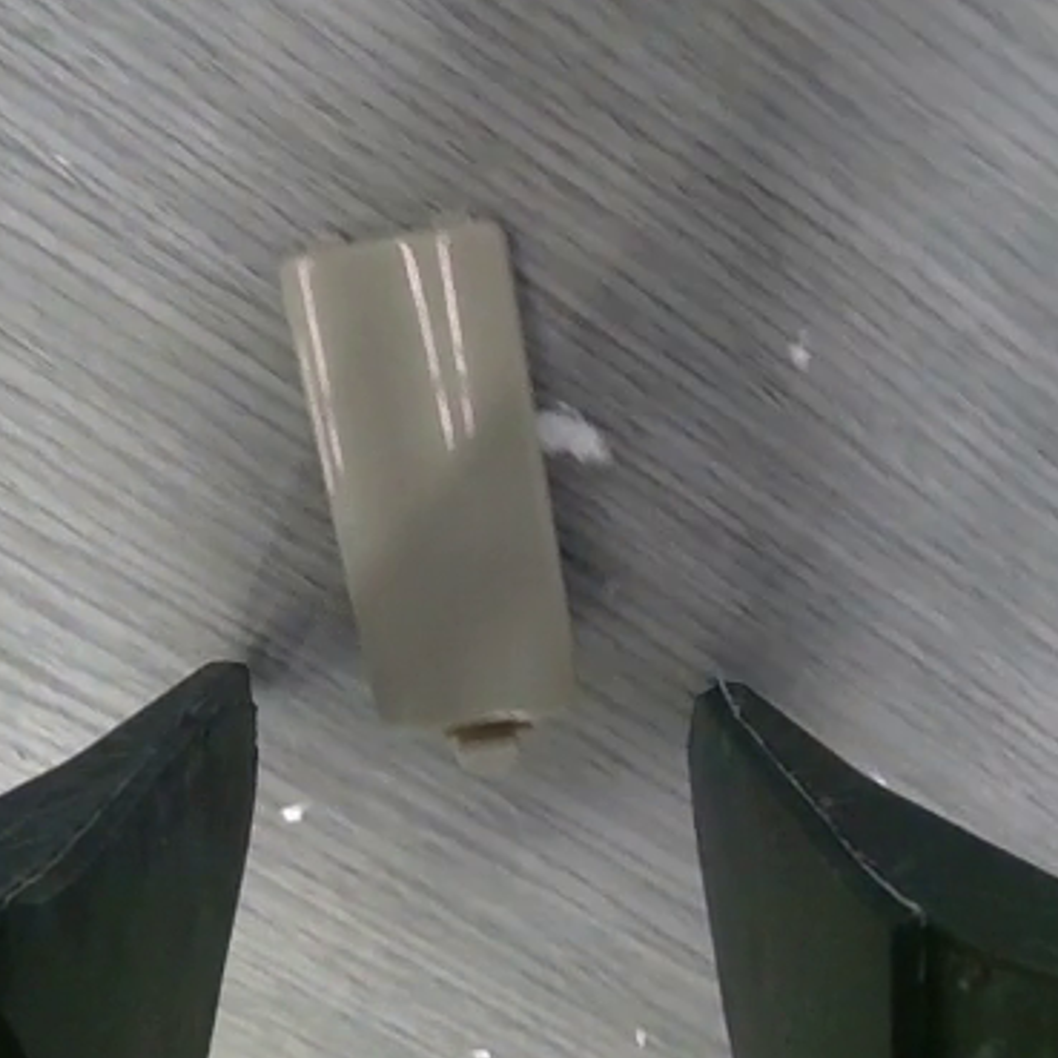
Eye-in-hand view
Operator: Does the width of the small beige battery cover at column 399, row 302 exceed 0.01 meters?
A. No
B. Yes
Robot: B
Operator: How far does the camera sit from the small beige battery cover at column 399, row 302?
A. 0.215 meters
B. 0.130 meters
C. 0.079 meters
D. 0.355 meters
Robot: B
